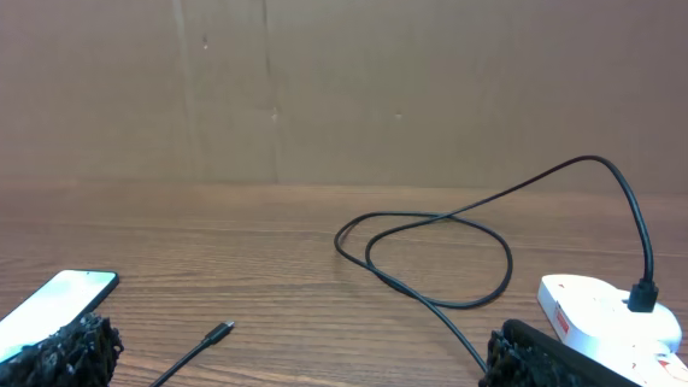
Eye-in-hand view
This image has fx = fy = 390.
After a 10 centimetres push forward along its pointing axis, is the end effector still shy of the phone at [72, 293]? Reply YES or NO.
YES.
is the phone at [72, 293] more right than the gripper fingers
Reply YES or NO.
NO.
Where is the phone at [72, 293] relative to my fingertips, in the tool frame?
Left by 24.9 centimetres, then down by 19.2 centimetres, then forward by 25.4 centimetres.
